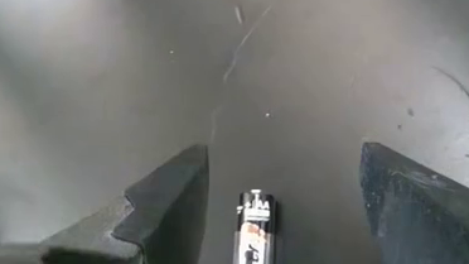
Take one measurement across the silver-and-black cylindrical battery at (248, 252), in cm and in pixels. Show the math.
True span: about 1.4 cm
Opposite edges: (234, 252), (272, 254)
Apparent span = sqrt((272 - 234)^2 + (254 - 252)^2) = 38 px
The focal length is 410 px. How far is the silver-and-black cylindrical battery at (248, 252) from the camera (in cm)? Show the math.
Depth = focal length * true span / apparent span = 410 * 1.4 / 38 = 15.1 cm
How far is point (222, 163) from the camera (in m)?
0.179
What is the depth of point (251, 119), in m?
0.182
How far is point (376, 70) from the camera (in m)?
0.172
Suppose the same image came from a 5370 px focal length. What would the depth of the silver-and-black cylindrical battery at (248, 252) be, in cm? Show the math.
Depth = focal length * true span / apparent span = 5370 * 1.4 / 38 = 197.8 cm
